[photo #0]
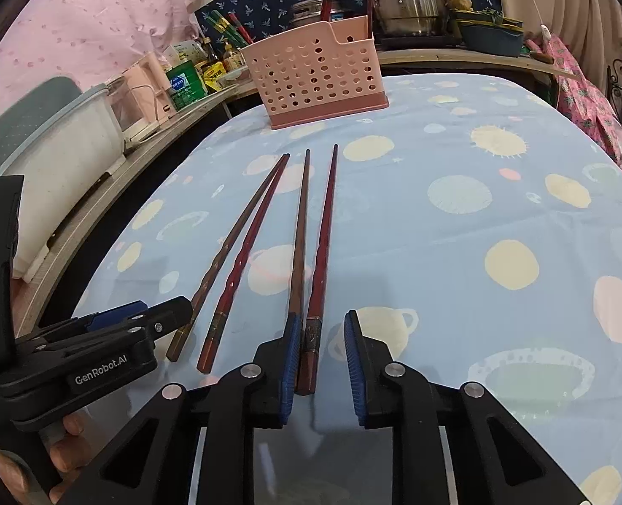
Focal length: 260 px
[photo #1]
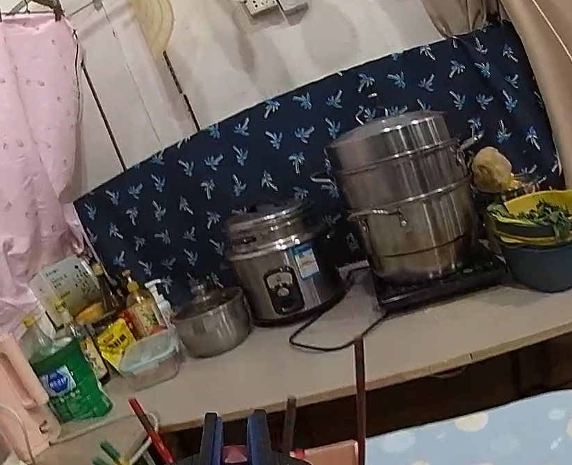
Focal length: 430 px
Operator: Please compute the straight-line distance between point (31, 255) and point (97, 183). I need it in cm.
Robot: around 37.7 centimeters
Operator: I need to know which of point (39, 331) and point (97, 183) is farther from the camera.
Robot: point (97, 183)
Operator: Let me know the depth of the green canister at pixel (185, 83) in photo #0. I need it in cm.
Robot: around 65.6 centimeters
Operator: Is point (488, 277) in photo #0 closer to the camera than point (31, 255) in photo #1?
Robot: yes
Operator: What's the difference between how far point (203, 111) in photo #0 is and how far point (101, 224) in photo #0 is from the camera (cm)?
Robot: around 16.4 centimeters
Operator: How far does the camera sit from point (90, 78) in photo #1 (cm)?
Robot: around 129.1 centimeters
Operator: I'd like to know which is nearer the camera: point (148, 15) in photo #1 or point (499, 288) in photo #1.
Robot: point (499, 288) in photo #1
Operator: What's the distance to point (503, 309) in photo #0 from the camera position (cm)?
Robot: around 10.2 centimeters
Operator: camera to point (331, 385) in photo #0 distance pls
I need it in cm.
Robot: around 11.0 centimeters
